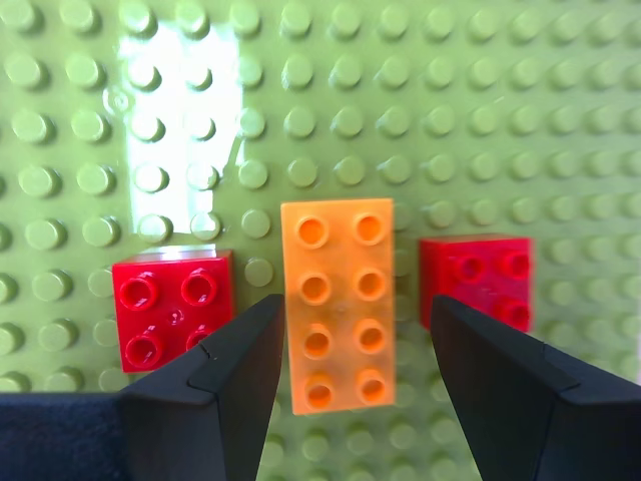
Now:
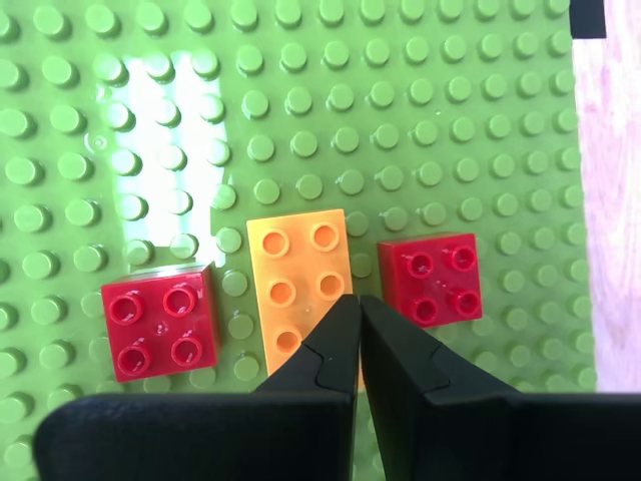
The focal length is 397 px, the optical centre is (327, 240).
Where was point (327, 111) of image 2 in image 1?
[375, 87]
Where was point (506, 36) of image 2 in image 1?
[582, 19]
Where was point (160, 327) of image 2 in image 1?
[175, 315]
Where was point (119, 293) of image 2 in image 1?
[132, 274]
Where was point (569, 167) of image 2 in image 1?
[636, 172]
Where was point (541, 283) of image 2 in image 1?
[592, 298]
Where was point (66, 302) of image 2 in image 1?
[71, 277]
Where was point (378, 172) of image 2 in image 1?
[426, 161]
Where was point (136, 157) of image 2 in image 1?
[159, 122]
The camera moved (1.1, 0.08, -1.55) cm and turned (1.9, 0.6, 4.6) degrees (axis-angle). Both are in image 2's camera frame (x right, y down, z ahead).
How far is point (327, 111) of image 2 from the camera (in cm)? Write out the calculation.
Same point in image 1: (375, 87)
Lens distortion: small
Corrected for the turn = (375, 87) rotated by (-1.9, -0.6, -4.6) degrees = (359, 99)
Disparity in x = 359 - 327 = 32 px
Pixels from centre = 359 - 327 = 32 px
Depth = (focal length · move right - pixels from centre · move ahead) / disparity = (397 · 1.1 - 32 · (-1.55)) / 32 = (436.7 - (-49.6)) / 32 = 486.3 / 32 = 15.2 cm
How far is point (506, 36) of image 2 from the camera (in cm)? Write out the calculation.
Same point in image 1: (582, 19)
Lens distortion: small
Corrected for the turn = (582, 19) rotated by (-1.9, -0.6, -4.6) degrees = (554, 18)
Disparity in x = 554 - 506 = 48 px
Pixels from centre = 554 - 327 = 227 px
Depth = (focal length · move right - pixels from centre · move ahead) / disparity = (397 · 1.1 - 227 · (-1.55)) / 48 = (436.7 - (-351.85)) / 48 = 788.55 / 48 = 16.4 cm
